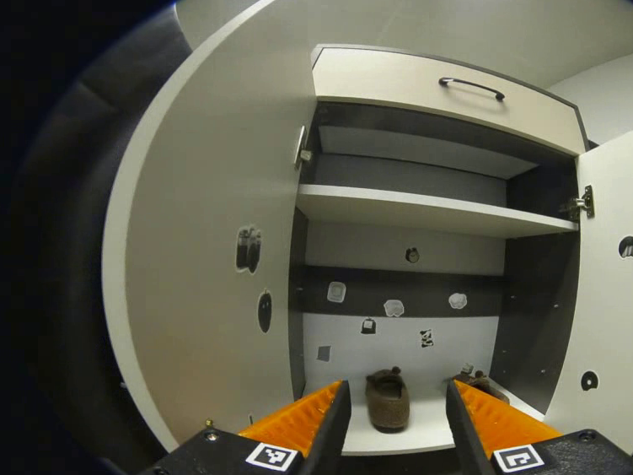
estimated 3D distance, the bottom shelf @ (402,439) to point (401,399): 3 inches.
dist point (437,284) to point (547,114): 19 inches.
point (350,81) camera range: 13 inches.
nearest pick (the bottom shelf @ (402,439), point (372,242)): The bottom shelf @ (402,439).
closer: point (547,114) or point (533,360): Point (547,114).
